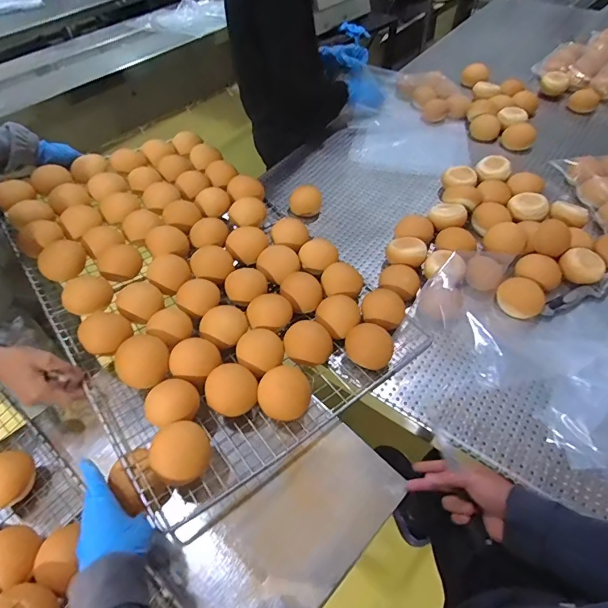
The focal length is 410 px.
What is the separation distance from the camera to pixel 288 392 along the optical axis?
0.600m

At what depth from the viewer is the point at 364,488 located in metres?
0.588

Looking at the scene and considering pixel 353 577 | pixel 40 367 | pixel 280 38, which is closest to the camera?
pixel 40 367

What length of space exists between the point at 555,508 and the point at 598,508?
159 millimetres

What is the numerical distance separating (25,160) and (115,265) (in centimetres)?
38.3

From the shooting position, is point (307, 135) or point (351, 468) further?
point (307, 135)

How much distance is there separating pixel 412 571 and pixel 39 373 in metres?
1.137

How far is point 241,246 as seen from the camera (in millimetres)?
808

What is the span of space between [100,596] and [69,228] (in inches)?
26.22

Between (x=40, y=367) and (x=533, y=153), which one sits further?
(x=533, y=153)

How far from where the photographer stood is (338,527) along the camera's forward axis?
1.860 feet

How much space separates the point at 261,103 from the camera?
113.7cm

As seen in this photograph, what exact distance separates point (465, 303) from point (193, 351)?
495mm

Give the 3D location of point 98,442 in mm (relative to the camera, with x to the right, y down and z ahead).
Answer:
(-326, 220, 634)

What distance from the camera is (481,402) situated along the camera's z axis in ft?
2.171

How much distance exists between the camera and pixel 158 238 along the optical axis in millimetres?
806

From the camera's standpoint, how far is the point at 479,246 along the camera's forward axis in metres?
0.873

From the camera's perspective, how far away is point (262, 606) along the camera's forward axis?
50.3 centimetres

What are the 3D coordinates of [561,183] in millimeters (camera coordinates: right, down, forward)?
(635, -297, 1018)

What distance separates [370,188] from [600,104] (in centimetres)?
79.6

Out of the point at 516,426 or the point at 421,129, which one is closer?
the point at 516,426

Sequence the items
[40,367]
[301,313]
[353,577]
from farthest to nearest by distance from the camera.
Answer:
[353,577]
[301,313]
[40,367]

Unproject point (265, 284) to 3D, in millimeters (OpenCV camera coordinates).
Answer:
(-73, -35, 759)
